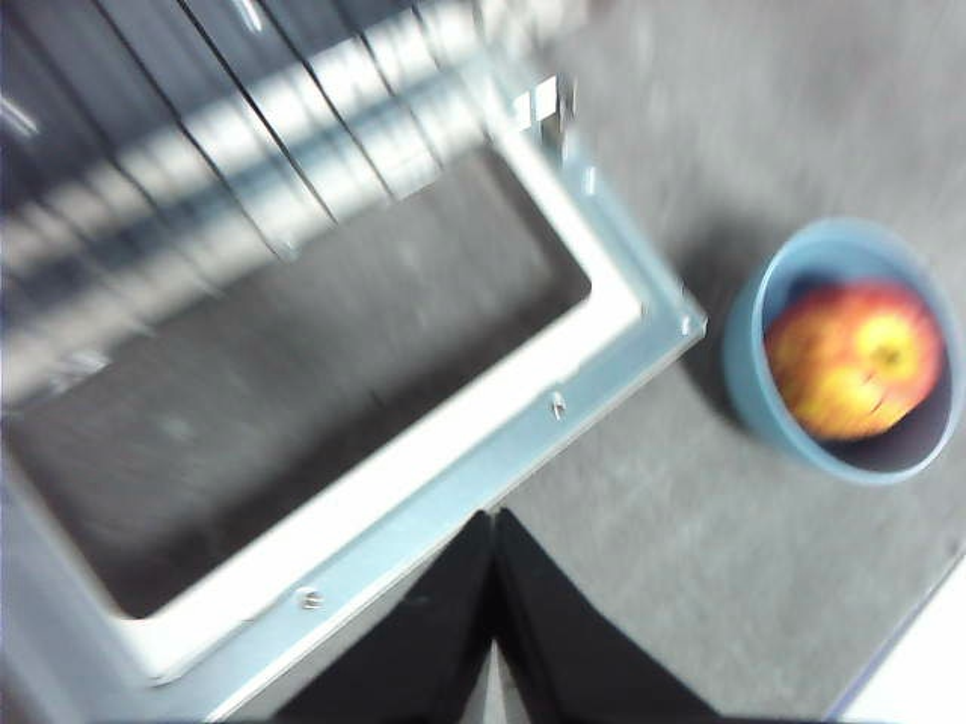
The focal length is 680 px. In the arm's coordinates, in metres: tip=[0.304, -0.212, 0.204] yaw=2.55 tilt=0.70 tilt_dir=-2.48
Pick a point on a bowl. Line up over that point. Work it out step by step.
Bowl: pixel (747, 355)
Where the gripper would land: (400, 553)
Offset right in the picture ≈ 0.156 m
Offset up in the picture ≈ 0.088 m
Picture right, in the arm's axes = (cos(yaw), sin(yaw)) = (cos(2.55), sin(2.55)) = (-0.830, 0.558)
Picture up, in the arm's axes = (-sin(yaw), cos(yaw)) = (-0.558, -0.830)
Move = offset right * picture right + offset up * picture up = 0.156 * (-0.830, 0.558) + 0.088 * (-0.558, -0.830) = (-0.179, 0.014) m
Target = tip + move = (0.304, -0.212) + (-0.179, 0.014) = (0.125, -0.198) m
Length of the move = sqrt((-0.179)^2 + 0.014^2) = 0.180 m
Lined up to begin with (within 0.02 m)? 0.180 >= 0.02, so no
